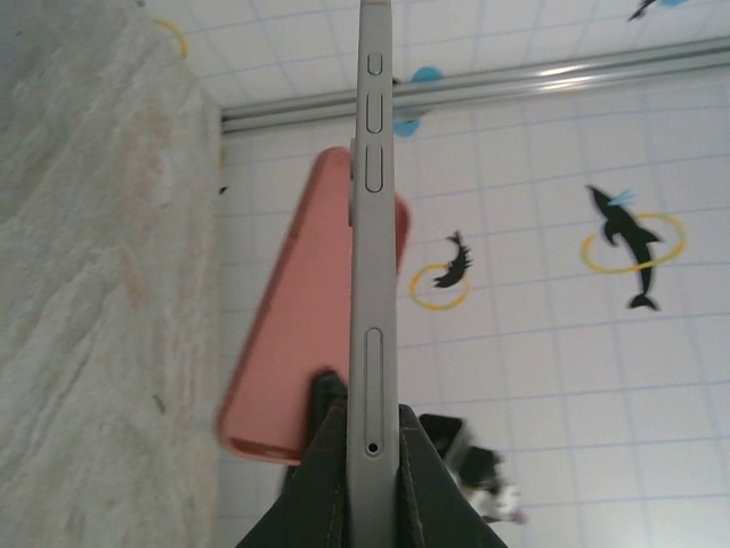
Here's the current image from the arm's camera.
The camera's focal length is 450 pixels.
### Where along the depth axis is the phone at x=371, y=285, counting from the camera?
Approx. 84 mm.

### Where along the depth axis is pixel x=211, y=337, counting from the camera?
Approx. 559 mm.

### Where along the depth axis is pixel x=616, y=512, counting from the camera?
Approx. 545 mm.

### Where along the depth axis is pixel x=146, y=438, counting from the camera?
Approx. 412 mm.

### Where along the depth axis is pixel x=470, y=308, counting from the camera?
Approx. 616 mm.

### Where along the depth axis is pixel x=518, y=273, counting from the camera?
Approx. 617 mm.

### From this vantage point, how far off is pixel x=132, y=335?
Approx. 407 mm.

